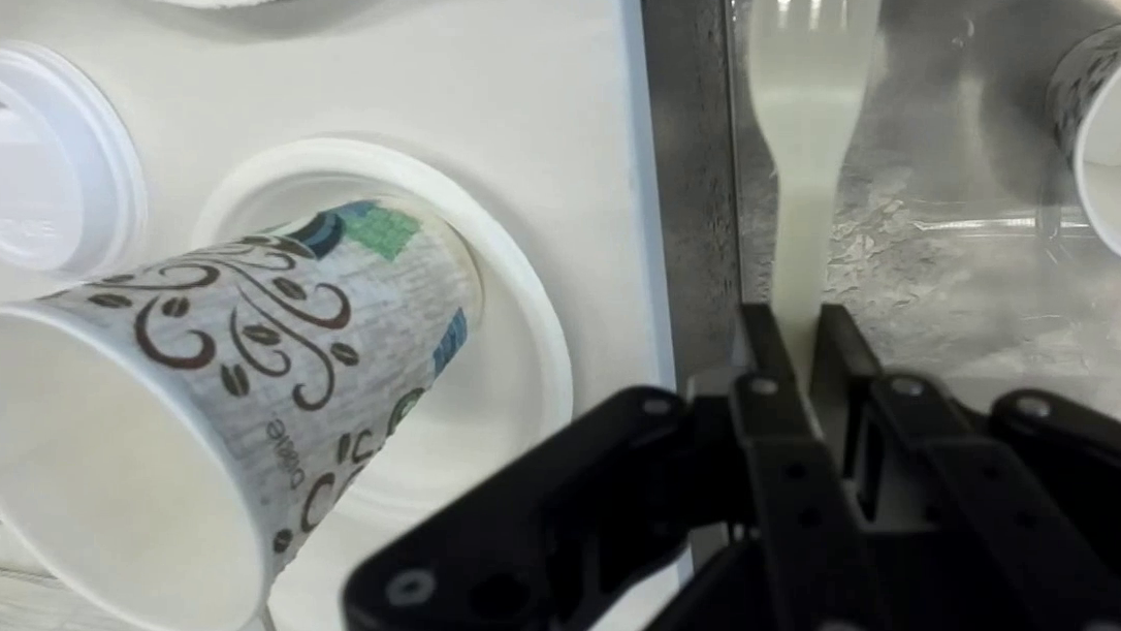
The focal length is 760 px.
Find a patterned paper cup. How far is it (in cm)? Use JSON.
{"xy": [206, 380], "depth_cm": 15.4}
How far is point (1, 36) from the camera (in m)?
0.28
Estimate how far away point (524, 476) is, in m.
0.10
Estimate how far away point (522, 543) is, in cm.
9.0
